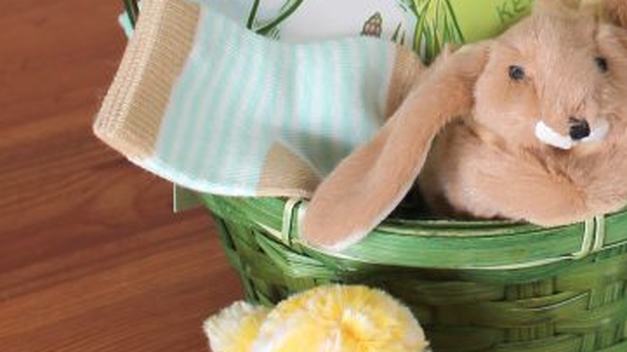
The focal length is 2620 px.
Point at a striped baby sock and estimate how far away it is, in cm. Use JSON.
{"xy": [245, 99], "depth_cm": 86.6}
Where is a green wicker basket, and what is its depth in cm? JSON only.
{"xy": [473, 273], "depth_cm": 85.0}
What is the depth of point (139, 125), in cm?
83.0
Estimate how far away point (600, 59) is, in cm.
84.7
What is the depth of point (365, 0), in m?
0.934
